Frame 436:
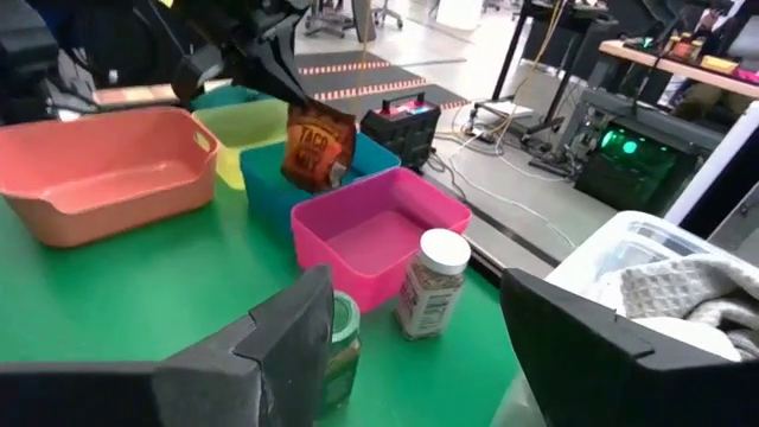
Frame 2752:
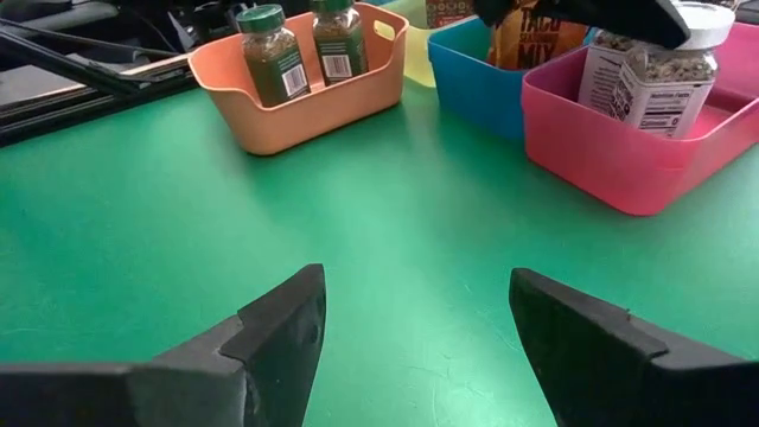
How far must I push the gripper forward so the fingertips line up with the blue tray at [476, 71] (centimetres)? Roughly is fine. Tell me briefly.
26 centimeters along the approach axis.
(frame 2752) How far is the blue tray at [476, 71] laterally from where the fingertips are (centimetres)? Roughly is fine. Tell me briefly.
Around 7 centimeters to the right.
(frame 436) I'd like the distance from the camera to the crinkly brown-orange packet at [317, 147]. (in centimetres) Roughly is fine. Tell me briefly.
44 centimeters.
